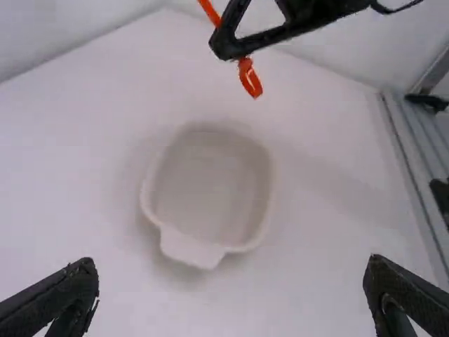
the strap located at x=243, y=69 target offset from the fingertips = 0.9 cm right, 5.1 cm up, 14.1 cm forward.
the white shallow rounded-rectangular plastic dish located at x=206, y=196 left or right of hand = Left.
